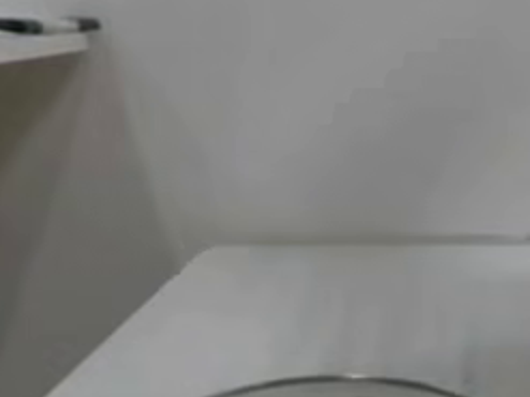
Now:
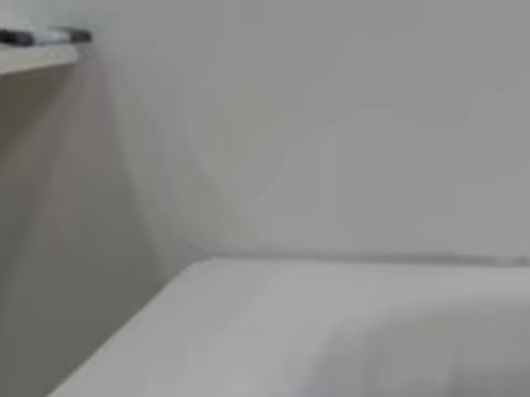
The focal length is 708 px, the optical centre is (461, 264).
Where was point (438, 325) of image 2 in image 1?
[450, 299]
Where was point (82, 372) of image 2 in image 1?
[100, 352]
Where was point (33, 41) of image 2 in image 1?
[41, 30]
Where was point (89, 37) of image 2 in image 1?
[97, 25]
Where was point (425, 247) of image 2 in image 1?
[435, 226]
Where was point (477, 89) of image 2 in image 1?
[483, 65]
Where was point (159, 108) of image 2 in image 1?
[168, 93]
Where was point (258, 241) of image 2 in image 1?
[269, 224]
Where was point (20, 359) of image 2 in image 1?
[37, 348]
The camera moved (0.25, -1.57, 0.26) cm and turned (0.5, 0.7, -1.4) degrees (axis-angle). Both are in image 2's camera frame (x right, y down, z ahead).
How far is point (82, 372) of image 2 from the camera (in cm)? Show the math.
Same point in image 1: (100, 352)
Lens distortion: small
Corrected for the turn = (100, 352) rotated by (-0.5, -0.7, 1.4) degrees = (86, 350)
Shift in y = 350 - 372 = -22 px
Pixels from centre = 350 - 264 = 86 px
Depth = (focal length × move down - pixels from centre × move ahead) / shift = (708 × (-1.57) - 86 × 0.26) / (-22) = (-1111.56 - 22.36) / (-22) = -1133.92 / (-22) = 51.5 cm
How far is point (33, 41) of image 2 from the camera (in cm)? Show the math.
Same point in image 1: (41, 30)
Lens distortion: too large to triangulate
Depth ≈ 59.7 cm
